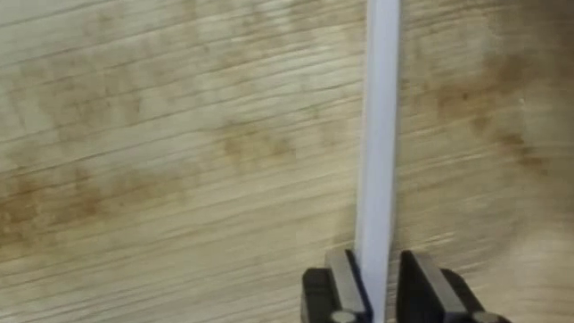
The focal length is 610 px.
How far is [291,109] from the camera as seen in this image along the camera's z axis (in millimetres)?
157

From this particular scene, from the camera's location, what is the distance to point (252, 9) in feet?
0.495

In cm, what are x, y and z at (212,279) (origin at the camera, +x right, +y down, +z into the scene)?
(-2.2, 3.5, 17.5)

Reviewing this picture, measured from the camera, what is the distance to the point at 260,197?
165 millimetres

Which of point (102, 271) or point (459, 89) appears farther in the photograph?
point (102, 271)

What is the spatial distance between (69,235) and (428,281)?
10.2 centimetres

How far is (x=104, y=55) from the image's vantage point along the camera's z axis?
15.8 centimetres

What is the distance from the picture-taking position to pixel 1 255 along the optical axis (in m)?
0.177

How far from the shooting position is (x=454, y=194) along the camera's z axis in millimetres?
158

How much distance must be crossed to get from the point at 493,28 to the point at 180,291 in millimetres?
109

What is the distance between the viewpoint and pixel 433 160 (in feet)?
0.514

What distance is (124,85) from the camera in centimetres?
16.0

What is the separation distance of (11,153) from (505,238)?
0.134 m

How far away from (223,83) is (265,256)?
0.050 meters

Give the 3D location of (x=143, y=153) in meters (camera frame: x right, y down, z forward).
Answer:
(-0.039, -0.002, 0.165)

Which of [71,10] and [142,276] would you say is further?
[142,276]

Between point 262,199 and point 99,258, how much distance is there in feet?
0.173

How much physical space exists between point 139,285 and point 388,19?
102mm

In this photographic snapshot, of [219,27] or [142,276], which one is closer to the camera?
[219,27]

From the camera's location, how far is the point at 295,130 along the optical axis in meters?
0.158

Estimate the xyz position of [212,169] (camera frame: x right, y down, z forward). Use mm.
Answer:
(-20, 2, 165)
